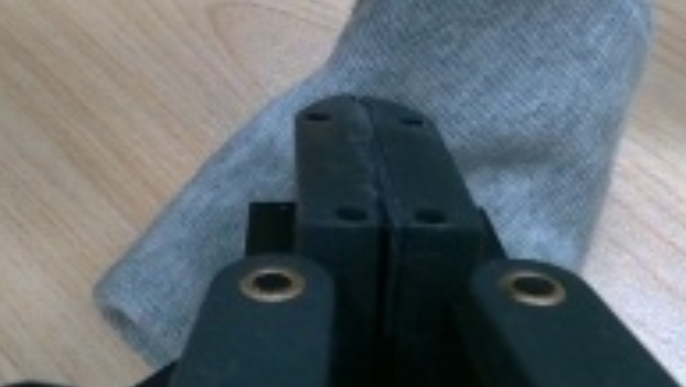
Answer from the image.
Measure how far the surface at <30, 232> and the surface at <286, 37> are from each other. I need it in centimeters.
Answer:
About 6.3 cm.
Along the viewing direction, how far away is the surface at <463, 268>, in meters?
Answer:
It's about 0.075 m away.
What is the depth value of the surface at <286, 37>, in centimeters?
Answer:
Around 15.8 cm.
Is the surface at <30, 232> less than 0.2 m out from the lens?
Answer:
yes
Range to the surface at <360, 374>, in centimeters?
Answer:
It's about 8.0 cm away.
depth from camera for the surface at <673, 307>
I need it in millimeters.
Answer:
Estimated at 124 mm.
